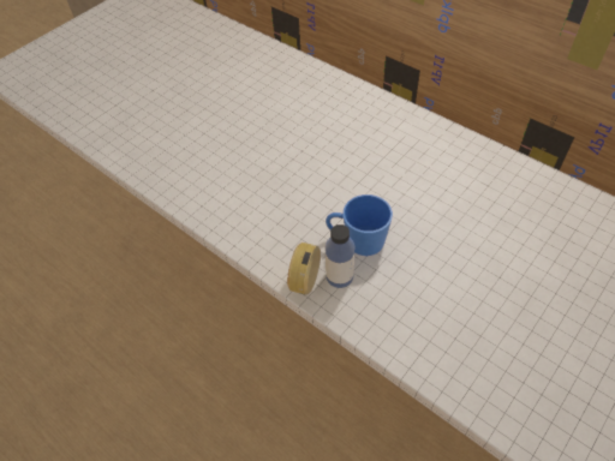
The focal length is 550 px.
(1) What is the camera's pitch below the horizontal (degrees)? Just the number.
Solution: 53
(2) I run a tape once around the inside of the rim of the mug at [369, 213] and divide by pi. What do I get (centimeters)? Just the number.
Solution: 8
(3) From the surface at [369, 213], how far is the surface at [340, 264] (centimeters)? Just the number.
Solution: 15
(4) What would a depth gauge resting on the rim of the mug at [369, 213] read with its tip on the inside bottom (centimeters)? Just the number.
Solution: 8
